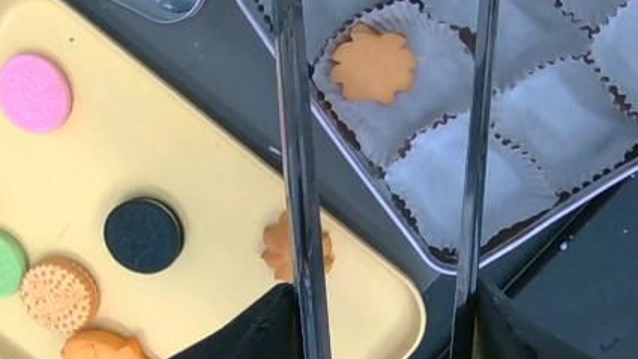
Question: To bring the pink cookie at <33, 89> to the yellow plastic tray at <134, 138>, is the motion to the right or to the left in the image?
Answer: right

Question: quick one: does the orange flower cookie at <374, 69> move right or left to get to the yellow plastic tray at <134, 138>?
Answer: left

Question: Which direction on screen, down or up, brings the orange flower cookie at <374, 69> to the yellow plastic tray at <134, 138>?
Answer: down

